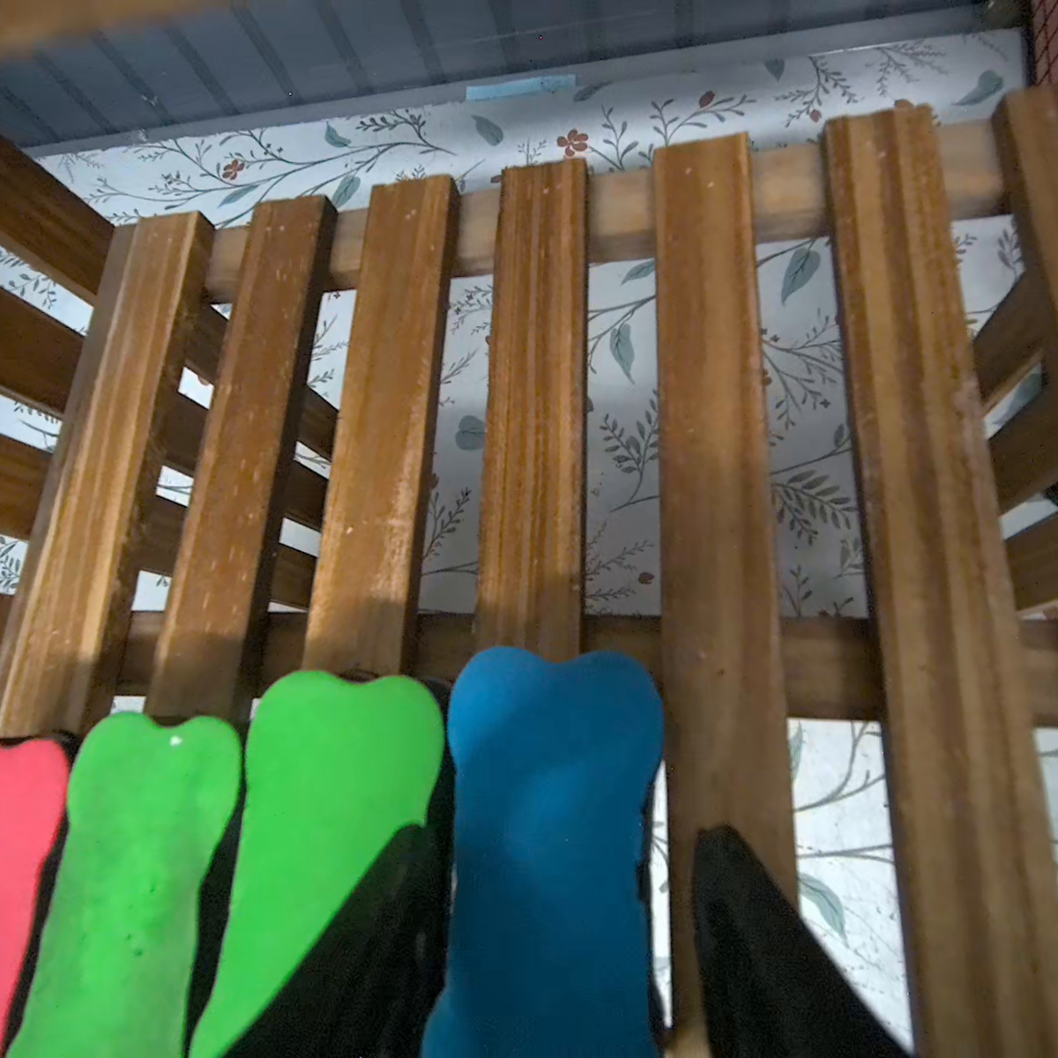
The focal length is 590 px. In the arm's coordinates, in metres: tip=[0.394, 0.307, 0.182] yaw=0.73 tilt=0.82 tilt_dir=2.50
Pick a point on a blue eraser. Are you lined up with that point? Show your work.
Blue eraser: at (546, 826)
Spot straight below the gripper: (575, 855)
Gap right in the picture ~ -0.004 m
Gap up in the picture ~ 0.004 m
Picture right, in the arm's axes = (cos(yaw), sin(yaw)) = (cos(0.73), sin(0.73)) = (0.745, 0.667)
Picture up, in the arm's axes = (-sin(yaw), cos(yaw)) = (-0.667, 0.745)
Move = gap right * picture right + gap up * picture up = -0.004 * (0.745, 0.667) + 0.004 * (-0.667, 0.745) = (-0.006, 0.000) m
Target = tip + move = (0.394, 0.307) + (-0.006, 0.000) = (0.388, 0.307) m
Length of the move = sqrt((-0.006)**2 + 0.000**2) = 0.006 m
Lined up (within 0.02 m)? 0.006 < 0.02, so yes
